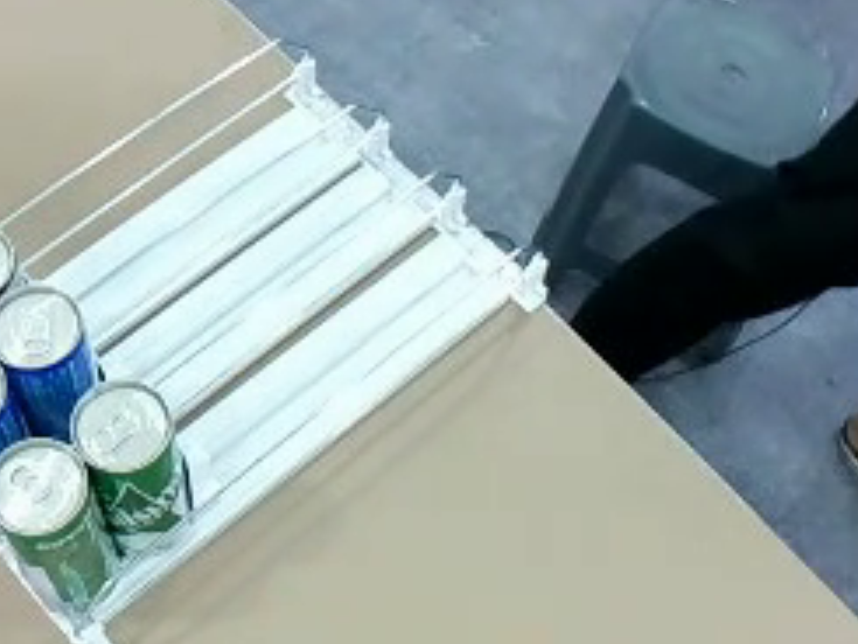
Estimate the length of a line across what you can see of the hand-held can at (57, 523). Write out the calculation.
Real size ≈ 4.6 cm
Opposite edges: (15, 545), (96, 504)
Apparent size = sqrt((96 - 15)^2 + (545 - 504)^2) = 91 px
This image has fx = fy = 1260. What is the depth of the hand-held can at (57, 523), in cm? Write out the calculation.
Depth = focal length * real size / apparent size = 1260 * 4.6 / 91 = 63.7 cm
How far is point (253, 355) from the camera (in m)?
0.797
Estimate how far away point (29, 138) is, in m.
0.872
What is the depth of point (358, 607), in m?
0.731
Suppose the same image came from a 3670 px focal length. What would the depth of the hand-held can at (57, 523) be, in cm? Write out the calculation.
Depth = focal length * real size / apparent size = 3670 * 4.6 / 91 = 185.5 cm
